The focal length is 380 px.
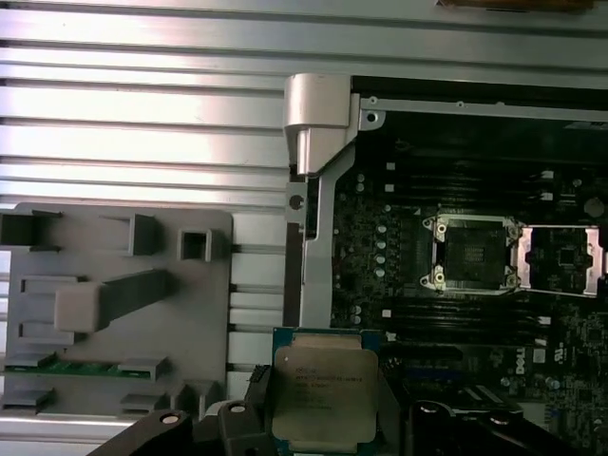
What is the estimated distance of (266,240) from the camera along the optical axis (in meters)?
0.380

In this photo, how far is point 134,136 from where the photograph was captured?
381mm

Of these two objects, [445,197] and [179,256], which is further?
[445,197]

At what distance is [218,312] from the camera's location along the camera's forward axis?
373 millimetres

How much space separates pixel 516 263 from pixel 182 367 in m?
0.337

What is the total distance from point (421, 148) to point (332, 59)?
13.3 centimetres

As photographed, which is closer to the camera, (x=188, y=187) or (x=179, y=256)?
(x=179, y=256)

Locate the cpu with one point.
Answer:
[323,393]

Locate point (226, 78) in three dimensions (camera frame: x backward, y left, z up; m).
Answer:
(-0.382, 0.078, 0.158)

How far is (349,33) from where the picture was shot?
38.3 centimetres

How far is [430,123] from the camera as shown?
23.9cm

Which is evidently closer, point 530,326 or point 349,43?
point 530,326

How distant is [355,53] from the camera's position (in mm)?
382

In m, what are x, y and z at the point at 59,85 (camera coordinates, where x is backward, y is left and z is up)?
(-0.382, 0.250, 0.151)

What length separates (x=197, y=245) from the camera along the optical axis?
1.185 feet

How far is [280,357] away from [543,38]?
42.7 cm

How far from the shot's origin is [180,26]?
15.06 inches

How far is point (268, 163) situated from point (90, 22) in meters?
0.235
